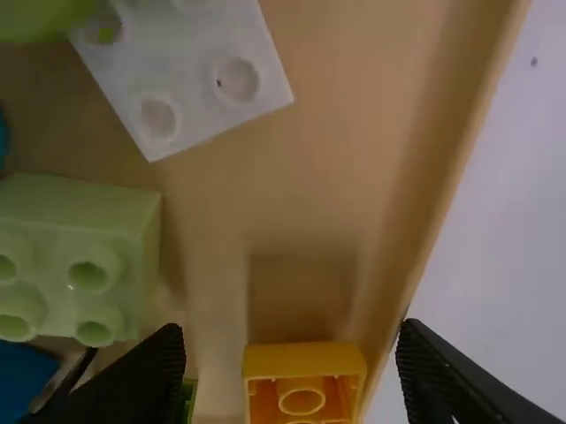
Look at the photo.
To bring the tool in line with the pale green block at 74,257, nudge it left.
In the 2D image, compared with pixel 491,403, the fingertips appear higher.
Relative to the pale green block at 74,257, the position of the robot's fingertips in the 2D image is lower.
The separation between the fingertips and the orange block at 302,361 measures 8mm.
